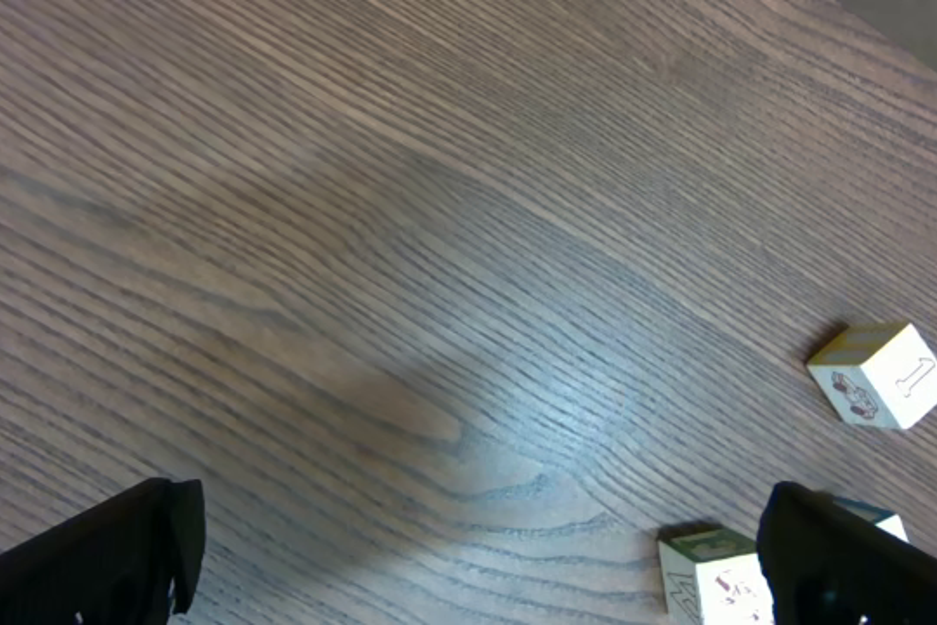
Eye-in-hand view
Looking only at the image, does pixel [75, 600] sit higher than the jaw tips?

No.

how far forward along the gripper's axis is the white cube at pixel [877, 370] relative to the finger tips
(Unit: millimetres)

About 112 millimetres, forward only.

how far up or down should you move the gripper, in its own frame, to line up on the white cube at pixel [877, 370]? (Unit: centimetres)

Shift 4 centimetres down.

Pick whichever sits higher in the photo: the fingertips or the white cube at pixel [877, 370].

In the photo, the white cube at pixel [877, 370] appears higher than the fingertips.

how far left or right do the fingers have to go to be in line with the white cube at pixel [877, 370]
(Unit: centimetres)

It's 16 centimetres right.

